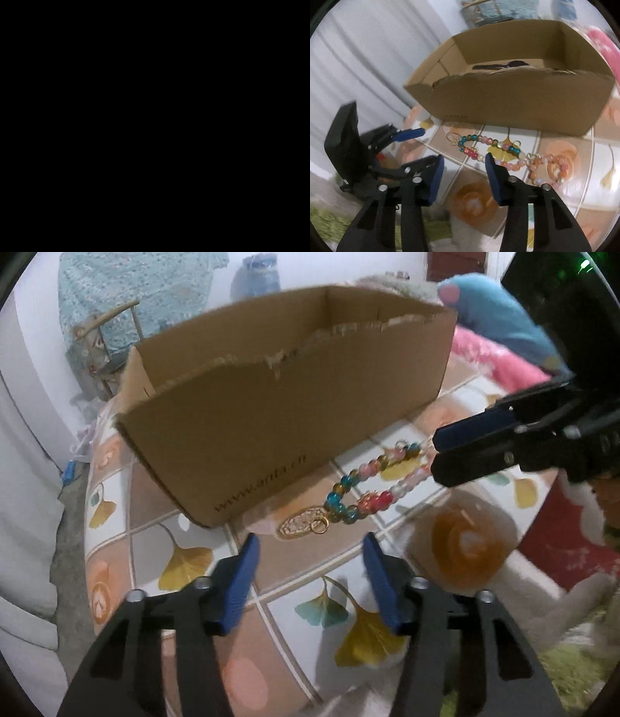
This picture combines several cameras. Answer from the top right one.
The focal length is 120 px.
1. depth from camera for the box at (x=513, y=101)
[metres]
~0.12 m.
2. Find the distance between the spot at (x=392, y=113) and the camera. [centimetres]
~111 cm.
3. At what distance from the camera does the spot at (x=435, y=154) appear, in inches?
~9 in.
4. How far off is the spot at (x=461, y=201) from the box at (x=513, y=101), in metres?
~0.15 m.
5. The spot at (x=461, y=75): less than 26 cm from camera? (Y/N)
Y.
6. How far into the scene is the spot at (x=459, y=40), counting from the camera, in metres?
~0.26 m.
